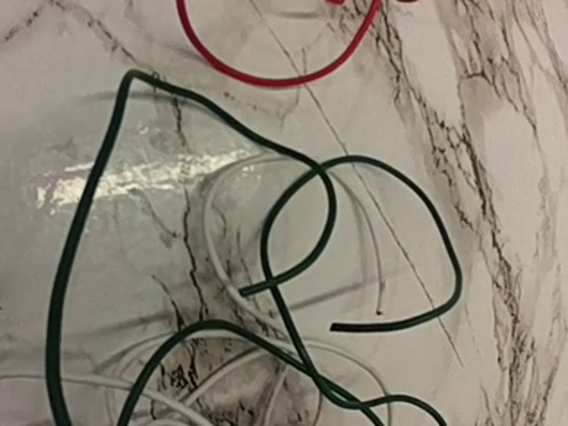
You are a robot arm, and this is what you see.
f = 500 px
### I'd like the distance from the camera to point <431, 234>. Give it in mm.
159 mm.

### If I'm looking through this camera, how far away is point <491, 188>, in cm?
17.7 cm.

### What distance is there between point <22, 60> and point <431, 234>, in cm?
12.8 cm.

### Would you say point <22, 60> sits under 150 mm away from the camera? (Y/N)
Y.

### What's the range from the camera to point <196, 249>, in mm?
116 mm.

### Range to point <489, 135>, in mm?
177 mm.

